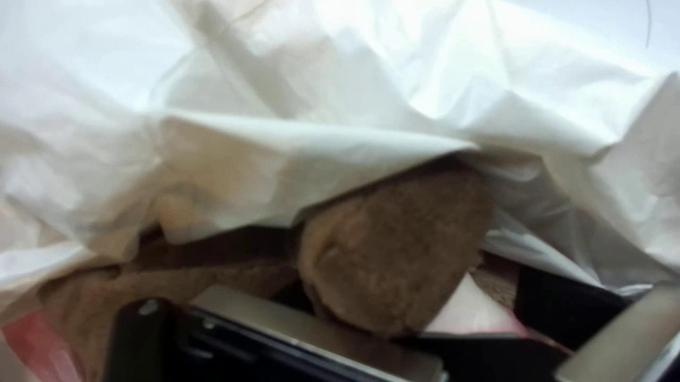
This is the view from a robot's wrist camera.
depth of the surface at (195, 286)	11.1 centimeters
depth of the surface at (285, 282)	11.2 centimeters
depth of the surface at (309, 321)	9.1 centimeters
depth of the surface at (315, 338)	8.7 centimeters
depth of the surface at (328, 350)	8.3 centimeters
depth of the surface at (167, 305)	9.9 centimeters
